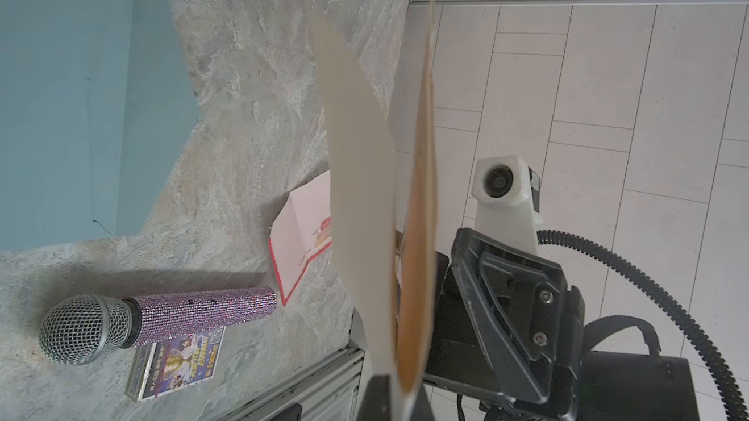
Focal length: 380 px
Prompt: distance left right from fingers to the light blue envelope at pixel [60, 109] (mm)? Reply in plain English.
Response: Roughly 251 mm to the left for the light blue envelope.

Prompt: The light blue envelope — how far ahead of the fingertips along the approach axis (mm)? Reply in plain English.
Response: The light blue envelope: 211 mm.

